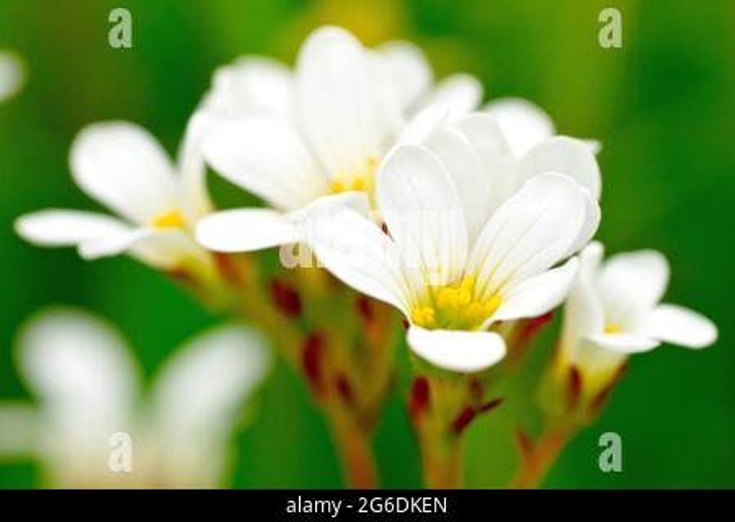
How wide is the white flower seen at (459, 245), so I know how far to open the claw?
0.014 meters
What's the distance to the flower cluster from the camera position?
Options: 0.062 meters | 0.100 meters
0.100 meters
How long is the flower cluster at its longest point?
Options: 0.054 meters | 0.023 meters | 0.035 meters
0.035 meters
Where along the depth axis is the white flower seen at (459, 245), counting from the camera?
Options: 0.059 meters | 0.102 meters
0.102 meters
